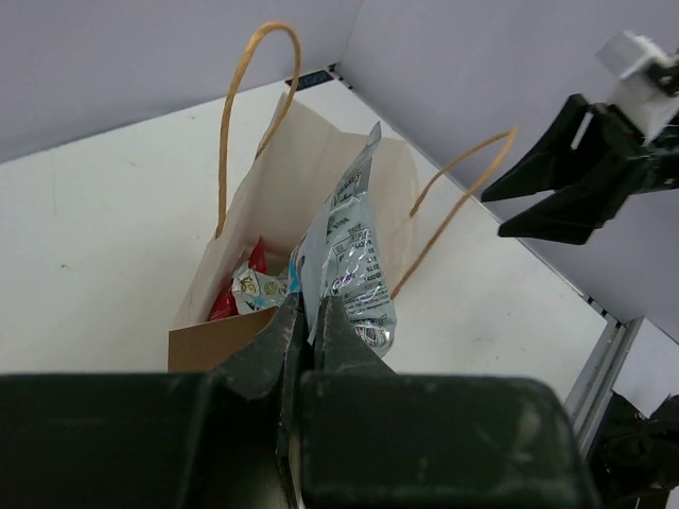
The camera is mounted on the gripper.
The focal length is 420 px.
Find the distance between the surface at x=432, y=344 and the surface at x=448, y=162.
40.3 cm
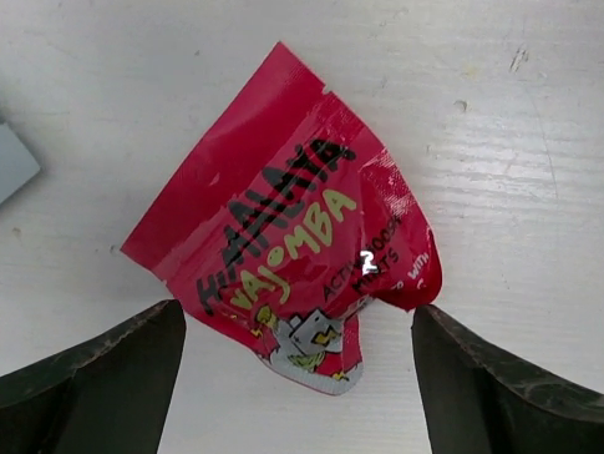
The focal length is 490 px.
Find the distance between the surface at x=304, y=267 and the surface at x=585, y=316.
11.0 cm
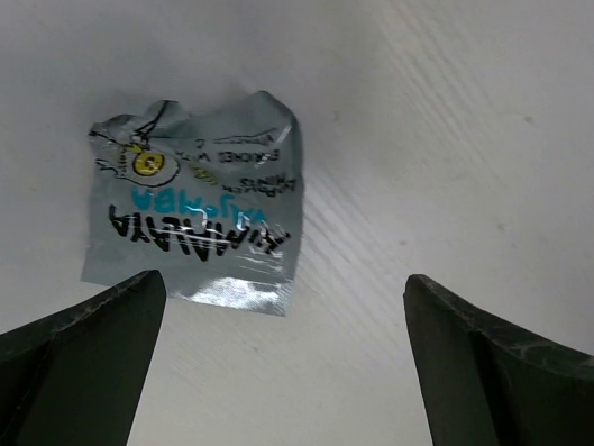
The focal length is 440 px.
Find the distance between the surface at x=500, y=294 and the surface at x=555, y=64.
10.4 cm
